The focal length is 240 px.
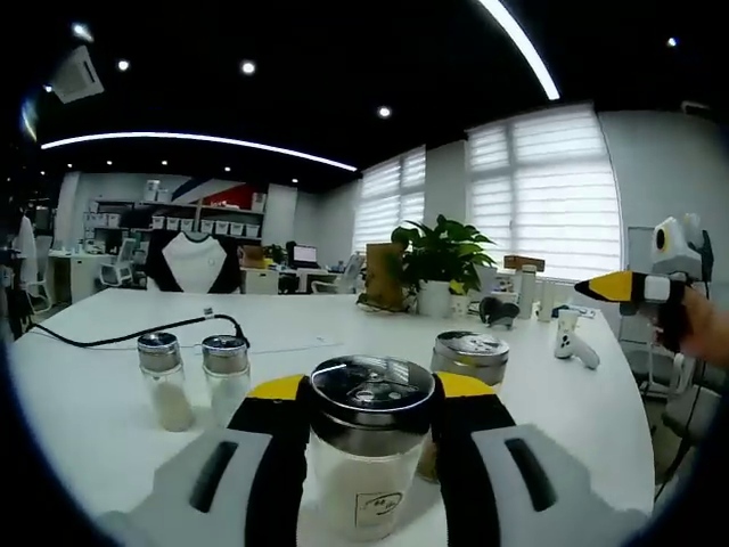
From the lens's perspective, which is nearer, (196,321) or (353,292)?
(196,321)

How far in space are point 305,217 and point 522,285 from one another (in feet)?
17.020

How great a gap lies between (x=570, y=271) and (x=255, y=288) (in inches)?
125.44

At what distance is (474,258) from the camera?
0.773 metres

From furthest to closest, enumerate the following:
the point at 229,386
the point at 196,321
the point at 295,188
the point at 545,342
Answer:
the point at 295,188
the point at 545,342
the point at 196,321
the point at 229,386

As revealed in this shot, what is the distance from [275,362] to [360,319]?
386mm

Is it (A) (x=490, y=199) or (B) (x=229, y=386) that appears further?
(A) (x=490, y=199)

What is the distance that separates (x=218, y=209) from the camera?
3.982 m

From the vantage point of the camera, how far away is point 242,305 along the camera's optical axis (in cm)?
68.4

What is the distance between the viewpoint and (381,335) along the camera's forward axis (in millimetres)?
555

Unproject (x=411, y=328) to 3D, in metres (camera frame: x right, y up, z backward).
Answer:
(0.110, -0.160, -0.642)

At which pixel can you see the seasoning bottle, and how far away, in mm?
(370,445), 84 mm

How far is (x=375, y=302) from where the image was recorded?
0.912 meters

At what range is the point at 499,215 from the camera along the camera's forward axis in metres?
2.177

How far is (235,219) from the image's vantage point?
4203mm

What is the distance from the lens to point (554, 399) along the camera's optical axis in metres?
0.230

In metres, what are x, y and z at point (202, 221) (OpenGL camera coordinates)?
(-3.319, 0.956, -3.748)

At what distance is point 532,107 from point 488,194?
1180 millimetres
